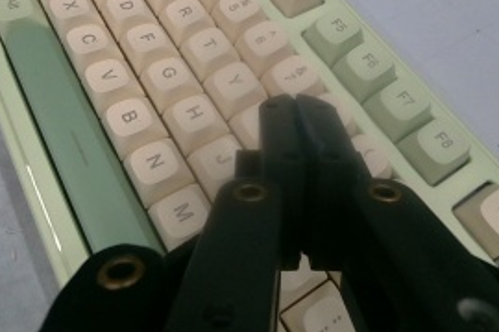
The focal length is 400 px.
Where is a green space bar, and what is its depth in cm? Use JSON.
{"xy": [109, 213], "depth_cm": 11.8}
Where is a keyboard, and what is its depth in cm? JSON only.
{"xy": [152, 15], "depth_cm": 15.8}
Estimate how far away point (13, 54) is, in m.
0.144
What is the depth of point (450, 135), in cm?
13.3
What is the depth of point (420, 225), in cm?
6.4
